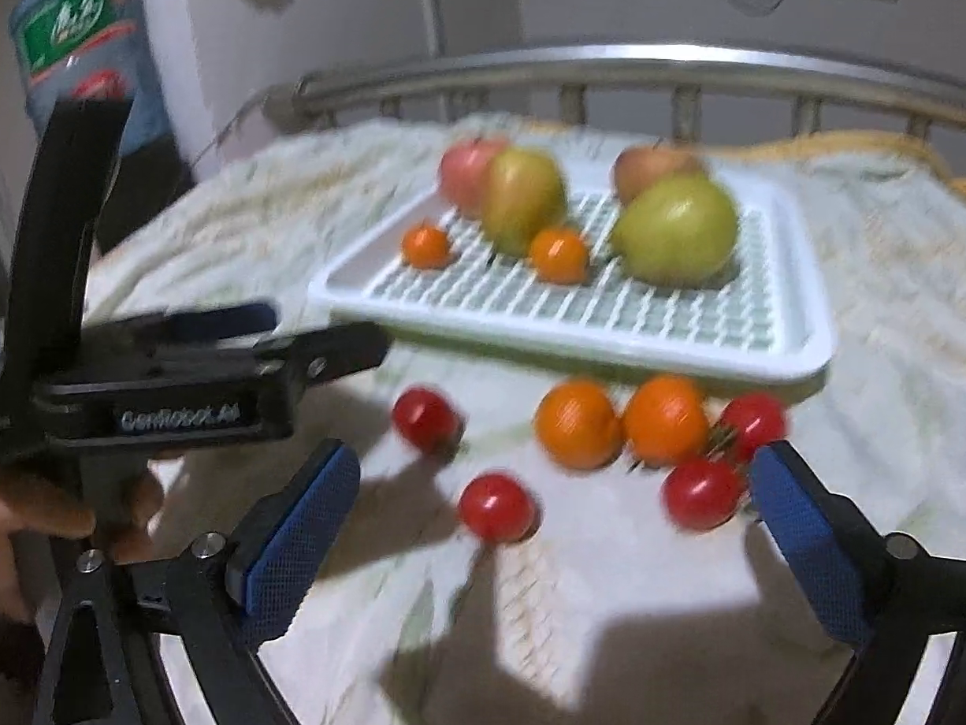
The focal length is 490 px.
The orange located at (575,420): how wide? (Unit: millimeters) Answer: Looks like 34 millimeters.
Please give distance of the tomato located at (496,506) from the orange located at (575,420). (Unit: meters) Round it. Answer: It comes to 0.05 meters.
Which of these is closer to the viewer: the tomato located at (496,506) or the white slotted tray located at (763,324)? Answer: The tomato is closest.
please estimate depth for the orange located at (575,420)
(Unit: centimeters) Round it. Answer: It's about 19 centimeters away.
